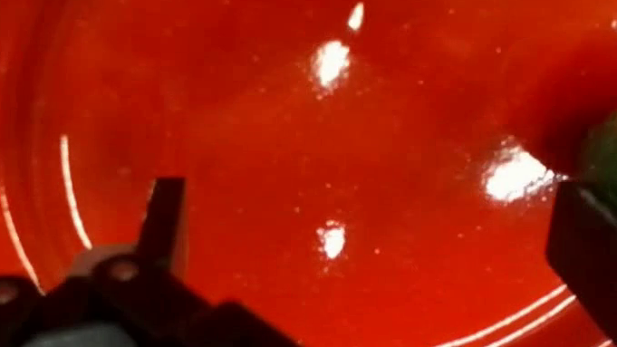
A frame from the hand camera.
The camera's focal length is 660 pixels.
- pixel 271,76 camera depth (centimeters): 15
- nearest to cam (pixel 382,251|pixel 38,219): pixel 38,219
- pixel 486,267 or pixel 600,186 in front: pixel 600,186
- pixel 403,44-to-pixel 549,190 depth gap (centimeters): 3
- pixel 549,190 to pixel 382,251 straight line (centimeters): 5
